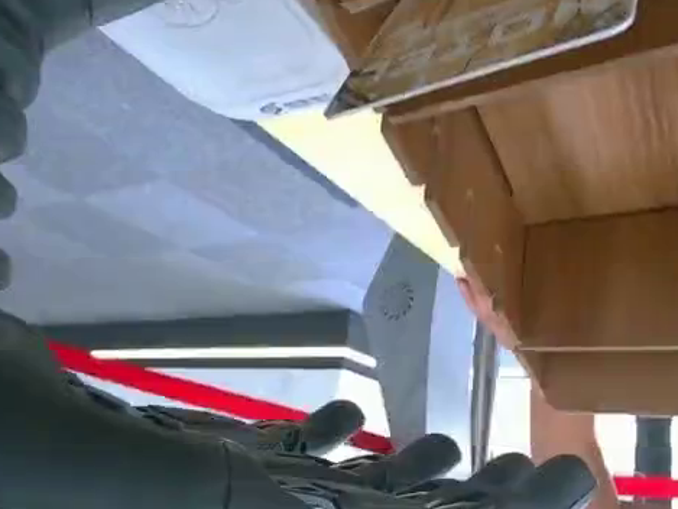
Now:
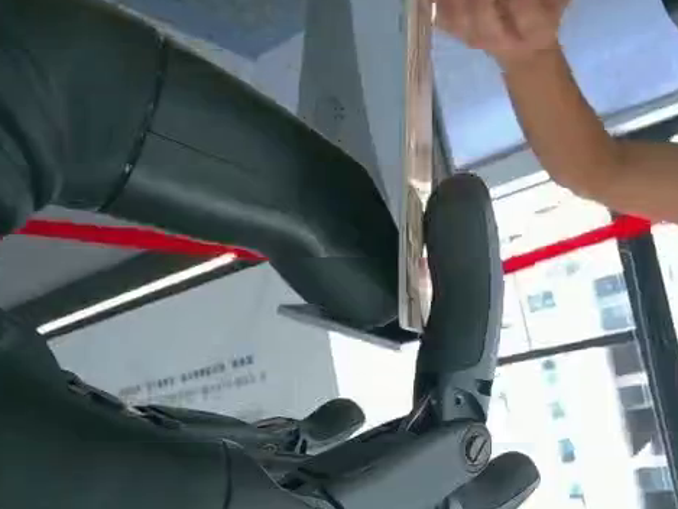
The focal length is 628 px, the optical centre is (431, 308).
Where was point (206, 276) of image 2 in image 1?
[233, 362]
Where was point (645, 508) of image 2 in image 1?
out of view
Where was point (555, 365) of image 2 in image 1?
out of view
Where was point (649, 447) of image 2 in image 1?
out of view
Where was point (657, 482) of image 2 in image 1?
out of view
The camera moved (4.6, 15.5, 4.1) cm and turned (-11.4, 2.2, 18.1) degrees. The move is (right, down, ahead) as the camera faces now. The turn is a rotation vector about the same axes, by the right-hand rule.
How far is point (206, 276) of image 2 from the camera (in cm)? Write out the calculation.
In image 1: (233, 362)
Lens distortion: small
Without the rotation = (233, 362) rotated by (11.4, -2.2, -18.1) degrees = (215, 302)
Parallax in y = 302 - 276 = 26 px
Pixels from centre = 302 - 308 = -6 px
Depth = (focal length * move down - pixels from centre * move ahead) / parallax = (628 * 15.5 - (-6) * 4.1) / 26 = (9734 - (-24.6)) / 26 = 9758.6 / 26 = 375.3 cm
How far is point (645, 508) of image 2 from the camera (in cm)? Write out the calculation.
In image 1: out of view, so can't triangulate
Depth: about 354.3 cm
